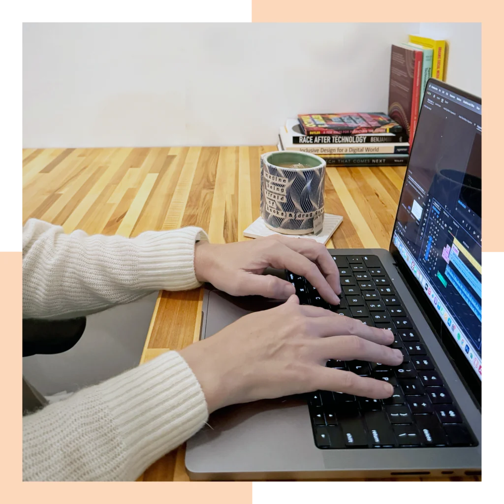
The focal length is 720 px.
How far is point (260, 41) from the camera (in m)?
1.307
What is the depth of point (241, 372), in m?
0.675
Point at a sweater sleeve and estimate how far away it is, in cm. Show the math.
Position in the image: (101, 268)
Opposite edges: (23, 276), (193, 258)
Span in pixels = sqrt((193 - 23)^2 + (276 - 258)^2) = 171 px
True span ≈ 20.4 cm
Depth = focal length * true span / span in pixels = 720 * 20.4 / 171 = 85.9 cm
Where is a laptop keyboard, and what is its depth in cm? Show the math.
Position in the image: (409, 379)
Opposite edges: (339, 255), (409, 446)
Span in pixels = sqrt((409 - 339)^2 + (446 - 255)^2) = 203 px
True span ≈ 19.1 cm
Depth = focal length * true span / span in pixels = 720 * 19.1 / 203 = 67.7 cm
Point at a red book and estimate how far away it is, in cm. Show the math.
Position in the image: (404, 86)
Opposite edges: (404, 45), (410, 144)
Span in pixels = sqrt((410 - 404)^2 + (144 - 45)^2) = 99 px
True span ≈ 17.2 cm
Depth = focal length * true span / span in pixels = 720 * 17.2 / 99 = 125.1 cm
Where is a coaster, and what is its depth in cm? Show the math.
Position in the image: (321, 237)
Opposite edges: (243, 232), (337, 227)
Span in pixels = sqrt((337 - 243)^2 + (232 - 227)^2) = 94 px
True span ≈ 12.9 cm
Depth = focal length * true span / span in pixels = 720 * 12.9 / 94 = 98.8 cm
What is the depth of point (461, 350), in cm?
70.4
